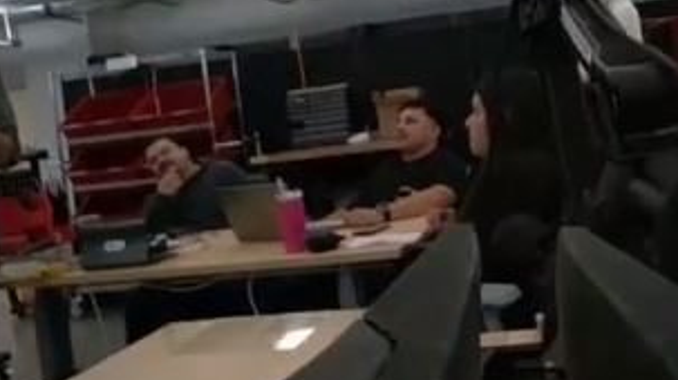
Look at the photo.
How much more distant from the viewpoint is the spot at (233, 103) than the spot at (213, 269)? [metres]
2.58 m
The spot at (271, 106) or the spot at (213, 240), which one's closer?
the spot at (213, 240)
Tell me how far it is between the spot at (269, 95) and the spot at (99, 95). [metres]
1.16 m
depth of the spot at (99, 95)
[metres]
5.22 m
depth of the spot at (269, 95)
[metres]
5.08 m
